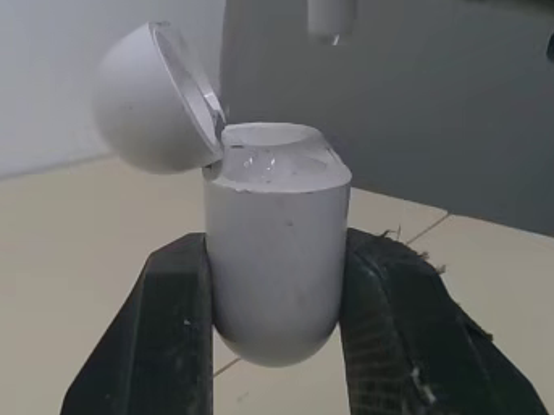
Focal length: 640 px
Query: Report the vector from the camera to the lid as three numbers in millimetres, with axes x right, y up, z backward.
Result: (-8, 10, -80)
